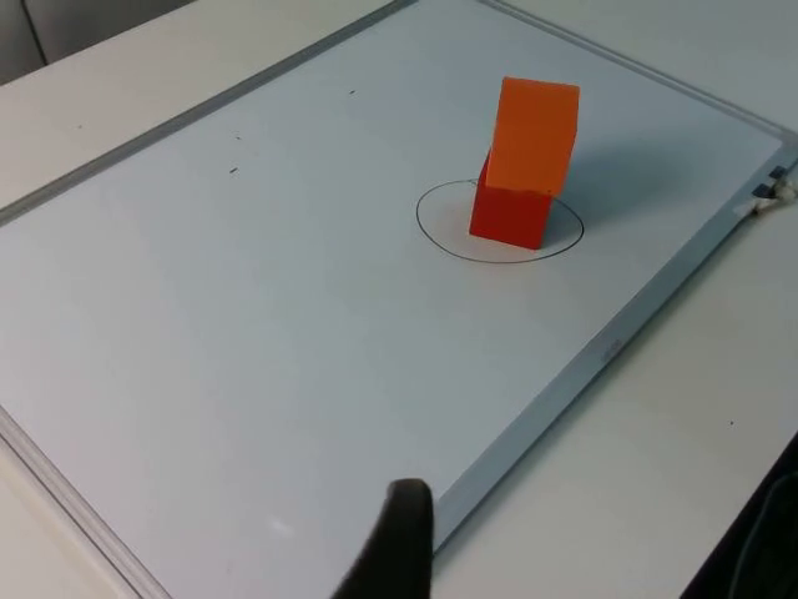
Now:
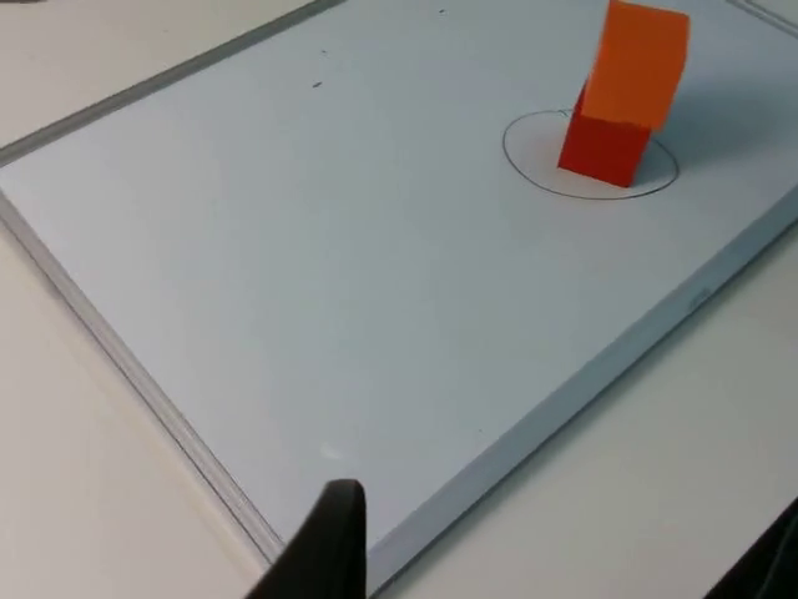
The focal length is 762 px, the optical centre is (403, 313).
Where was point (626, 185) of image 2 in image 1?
[536, 247]
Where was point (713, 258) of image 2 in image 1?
[622, 311]
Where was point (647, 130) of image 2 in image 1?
[548, 196]
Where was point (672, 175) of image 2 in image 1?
[578, 234]
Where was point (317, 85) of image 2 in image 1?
[233, 171]
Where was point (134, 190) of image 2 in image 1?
[52, 287]
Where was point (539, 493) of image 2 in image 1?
[473, 559]
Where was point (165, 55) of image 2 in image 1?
[80, 150]
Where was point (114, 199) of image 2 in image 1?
[31, 297]
